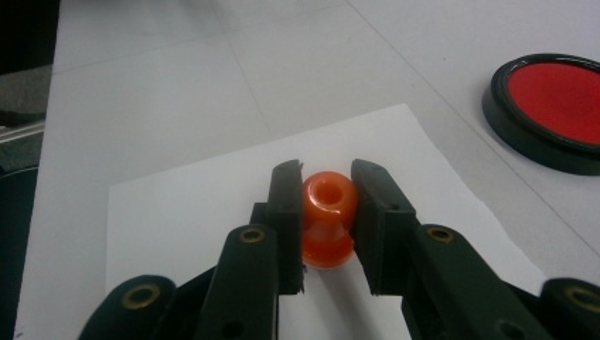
In the comparison between the orange stamp at [327, 220] and the white paper at [184, 213], the closer to the camera is the orange stamp.
The estimated depth of point [576, 275] from the camera is 0.11 meters.
Between point [428, 177] and point [108, 306], the one more in the foreground is point [108, 306].
Seen from the camera, point [476, 31] lies at a depth of 0.20 meters.
Between point [149, 259] and point [416, 135], the object deeper in the scene is point [416, 135].
In this image, the depth of point [71, 136] is roughly 0.15 meters.
The distance of the white paper at [184, 213] from point [108, 306] is about 0.08 meters.
The vector from point [476, 31] to the orange stamp at [327, 220] has a length of 0.18 meters.
